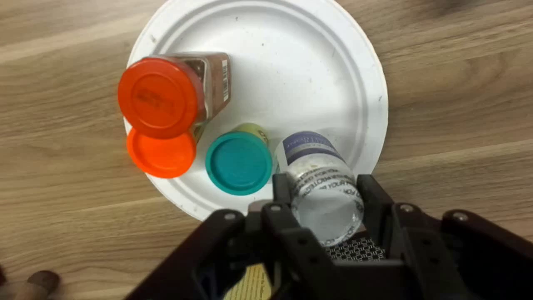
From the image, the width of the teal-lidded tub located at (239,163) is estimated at 49 mm.
